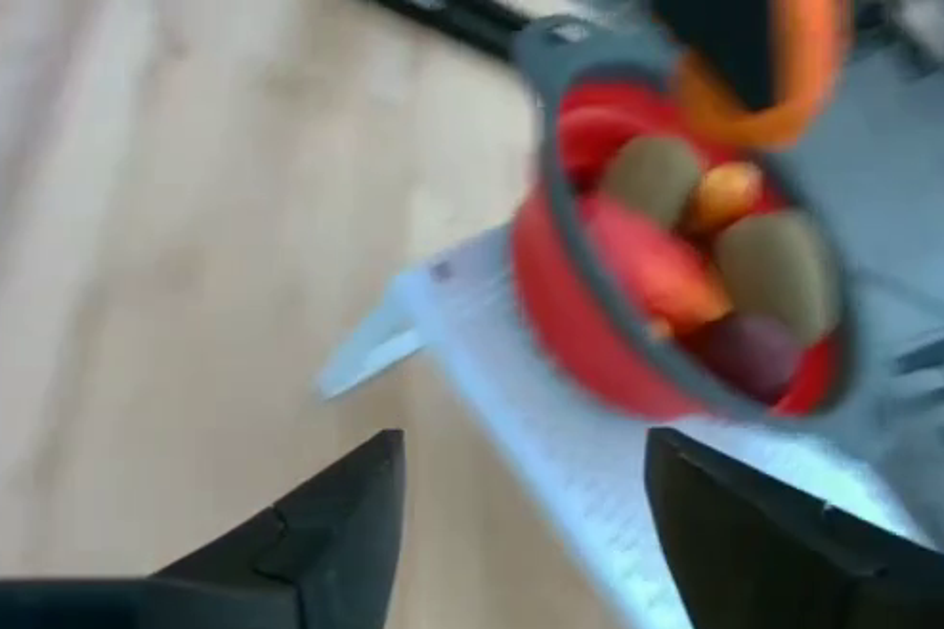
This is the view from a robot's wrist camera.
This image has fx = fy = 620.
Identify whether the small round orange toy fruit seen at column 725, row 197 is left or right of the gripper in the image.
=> Right
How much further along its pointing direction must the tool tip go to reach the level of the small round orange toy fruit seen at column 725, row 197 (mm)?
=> 214 millimetres
